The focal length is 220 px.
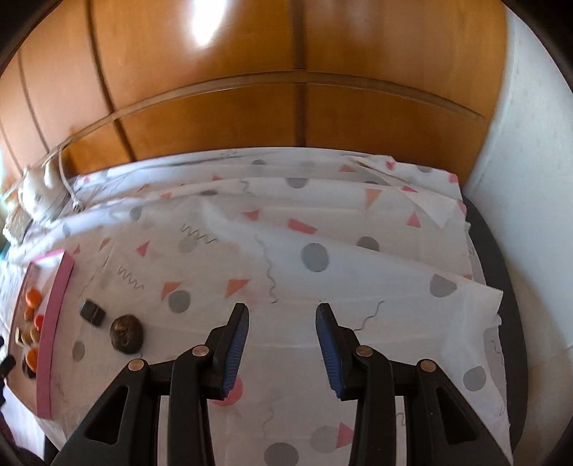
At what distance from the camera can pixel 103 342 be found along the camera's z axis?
0.639 ft

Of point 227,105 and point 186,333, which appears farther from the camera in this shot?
point 227,105

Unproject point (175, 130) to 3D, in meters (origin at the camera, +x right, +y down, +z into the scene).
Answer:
(-0.210, -0.235, 0.350)

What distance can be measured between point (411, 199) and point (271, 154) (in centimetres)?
24.8

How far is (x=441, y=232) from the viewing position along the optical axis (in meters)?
0.260

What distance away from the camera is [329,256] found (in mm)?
219

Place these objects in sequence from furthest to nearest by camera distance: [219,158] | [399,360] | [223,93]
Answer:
1. [219,158]
2. [223,93]
3. [399,360]

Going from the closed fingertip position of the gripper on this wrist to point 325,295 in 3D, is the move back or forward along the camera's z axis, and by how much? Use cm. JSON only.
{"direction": "forward", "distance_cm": 9.6}

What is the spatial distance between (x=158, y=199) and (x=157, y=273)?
5.10 inches

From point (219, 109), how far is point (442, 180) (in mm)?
384

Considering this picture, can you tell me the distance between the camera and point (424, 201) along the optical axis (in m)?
0.265

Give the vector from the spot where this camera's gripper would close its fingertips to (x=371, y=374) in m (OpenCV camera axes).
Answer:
(0.029, 0.006, -0.068)

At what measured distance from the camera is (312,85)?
275 mm

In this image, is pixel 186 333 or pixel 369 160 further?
pixel 369 160

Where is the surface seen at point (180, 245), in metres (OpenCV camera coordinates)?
(-0.142, -0.007, 0.284)

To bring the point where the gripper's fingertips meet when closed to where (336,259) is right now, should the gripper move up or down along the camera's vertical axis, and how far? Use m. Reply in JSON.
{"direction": "up", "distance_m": 0.027}

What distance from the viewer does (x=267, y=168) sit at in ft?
1.155

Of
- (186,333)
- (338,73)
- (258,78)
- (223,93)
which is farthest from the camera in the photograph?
(223,93)

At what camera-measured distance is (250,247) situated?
0.871 ft

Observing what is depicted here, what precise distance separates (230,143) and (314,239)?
27.6cm

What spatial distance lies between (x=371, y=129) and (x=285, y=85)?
164 millimetres

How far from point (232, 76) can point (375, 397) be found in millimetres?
408

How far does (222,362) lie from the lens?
0.071 metres

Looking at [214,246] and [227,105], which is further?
[227,105]

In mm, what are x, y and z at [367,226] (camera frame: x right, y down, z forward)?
(114, -32, 276)

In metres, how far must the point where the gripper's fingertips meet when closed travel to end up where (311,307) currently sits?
0.099

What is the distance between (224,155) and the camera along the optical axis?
37.7 centimetres
